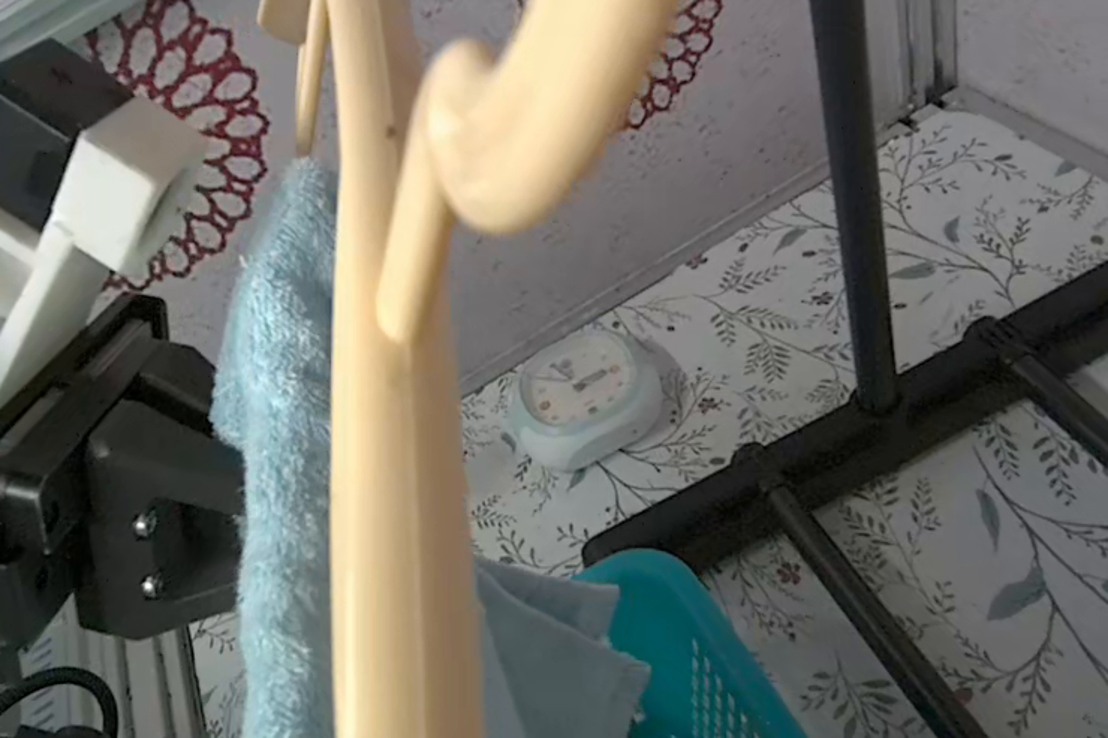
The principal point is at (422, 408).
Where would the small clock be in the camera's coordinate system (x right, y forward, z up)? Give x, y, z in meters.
(0.117, 0.708, 0.002)
